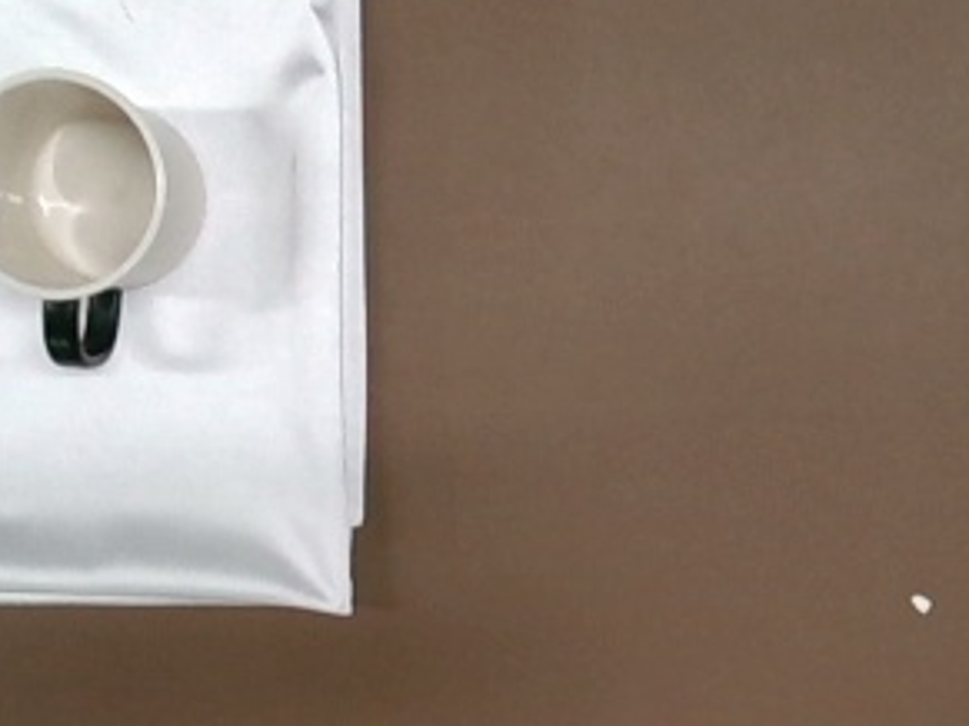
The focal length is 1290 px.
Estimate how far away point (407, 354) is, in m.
0.625
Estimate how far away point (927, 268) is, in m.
0.613
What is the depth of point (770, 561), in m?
0.631
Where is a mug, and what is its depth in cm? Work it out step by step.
Pixel: (68, 174)
Endpoints: (4, 278), (132, 104)
Size in the image = sqrt((132 - 4)^2 + (278 - 104)^2) = 216 px
Real size ≈ 10.0 cm
Distance = focal length * real size / size in the image = 1290 * 10.0 / 216 = 59.7 cm
